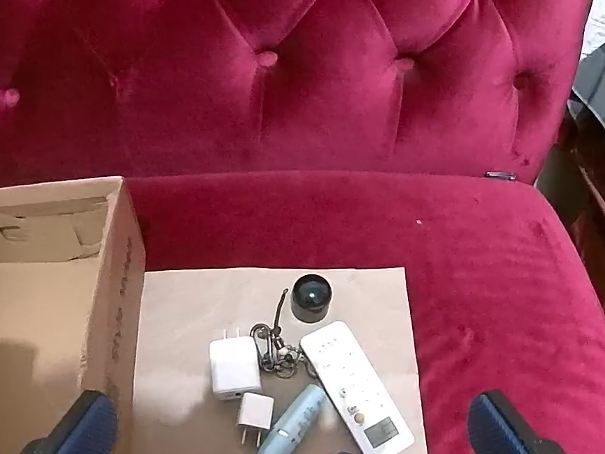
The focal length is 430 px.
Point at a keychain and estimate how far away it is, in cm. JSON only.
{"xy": [273, 344], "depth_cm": 40.2}
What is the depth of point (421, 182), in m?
0.567
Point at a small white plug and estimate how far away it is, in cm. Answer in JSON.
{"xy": [253, 415], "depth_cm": 34.4}
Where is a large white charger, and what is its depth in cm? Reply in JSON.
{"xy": [233, 369], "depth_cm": 36.5}
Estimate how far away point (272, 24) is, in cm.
44.8
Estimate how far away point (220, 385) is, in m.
0.356
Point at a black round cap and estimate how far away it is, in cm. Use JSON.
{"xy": [312, 295], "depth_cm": 39.9}
